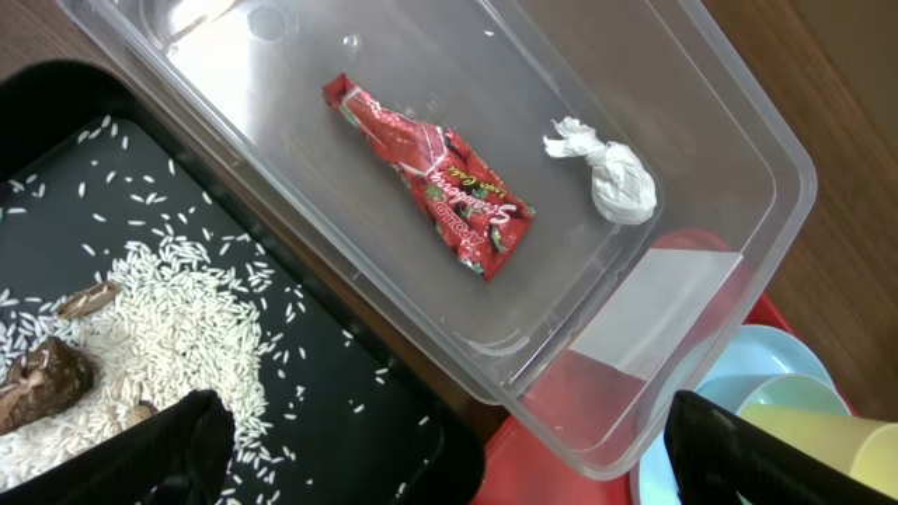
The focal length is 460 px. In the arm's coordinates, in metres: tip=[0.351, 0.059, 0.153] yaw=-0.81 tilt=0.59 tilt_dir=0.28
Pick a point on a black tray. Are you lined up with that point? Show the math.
Black tray: pixel (362, 450)
Going straight down, the gripper lands at: (360, 333)
Error right in the image ≈ 0.002 m
Error up in the image ≈ -0.064 m
Image right, in the arm's axes = (cos(yaw), sin(yaw)) = (cos(-0.81), sin(-0.81)) = (0.689, -0.724)
Image up, in the arm's axes = (-sin(yaw), cos(yaw)) = (0.724, 0.689)
Move = error right * image right + error up * image up = 0.002 * (0.689, -0.724) + (-0.064) * (0.724, 0.689) = (-0.045, -0.046) m
New position = tip + move = (0.351, 0.059) + (-0.045, -0.046) = (0.306, 0.013) m
Length of the move = sqrt((-0.045)^2 + (-0.046)^2) = 0.064 m
Lined up (within 0.02 m)? 0.064 >= 0.02, so no
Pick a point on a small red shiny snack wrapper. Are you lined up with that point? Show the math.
Small red shiny snack wrapper: pixel (481, 218)
Going straight down, the gripper lands at: (360, 333)
Error right in the image ≈ 0.066 m
Error up in the image ≈ 0.065 m
Image right, in the arm's axes = (cos(yaw), sin(yaw)) = (cos(-0.81), sin(-0.81)) = (0.689, -0.724)
Image up, in the arm's axes = (-sin(yaw), cos(yaw)) = (0.724, 0.689)
Move = error right * image right + error up * image up = 0.066 * (0.689, -0.724) + 0.065 * (0.724, 0.689) = (0.093, -0.003) m
New position = tip + move = (0.351, 0.059) + (0.093, -0.003) = (0.444, 0.056) m
Length of the move = sqrt(0.093^2 + (-0.003)^2) = 0.093 m
Lined up (within 0.02 m)? 0.093 >= 0.02, so no
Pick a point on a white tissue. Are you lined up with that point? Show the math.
White tissue: pixel (625, 201)
Going straight down, the gripper lands at: (360, 333)
Error right in the image ≈ 0.149 m
Error up in the image ≈ 0.077 m
Image right, in the arm's axes = (cos(yaw), sin(yaw)) = (cos(-0.81), sin(-0.81)) = (0.689, -0.724)
Image up, in the arm's axes = (-sin(yaw), cos(yaw)) = (0.724, 0.689)
Move = error right * image right + error up * image up = 0.149 * (0.689, -0.724) + 0.077 * (0.724, 0.689) = (0.158, -0.055) m
New position = tip + move = (0.351, 0.059) + (0.158, -0.055) = (0.509, 0.004) m
Length of the move = sqrt(0.158^2 + (-0.055)^2) = 0.167 m
Lined up (within 0.02 m)? 0.167 >= 0.02, so no
